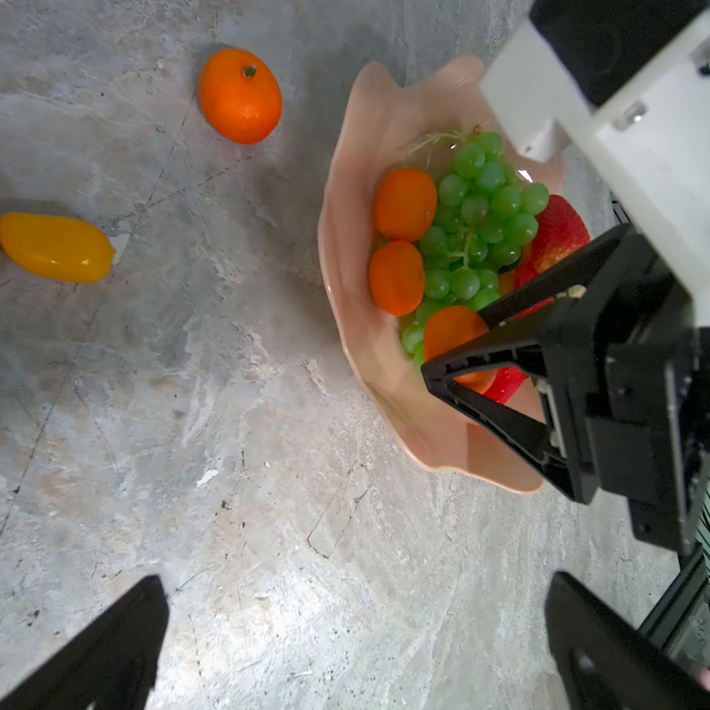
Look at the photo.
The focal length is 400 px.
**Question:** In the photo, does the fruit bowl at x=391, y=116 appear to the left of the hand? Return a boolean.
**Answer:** False

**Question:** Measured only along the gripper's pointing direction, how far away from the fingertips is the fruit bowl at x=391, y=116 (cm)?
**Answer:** About 20.0 cm.

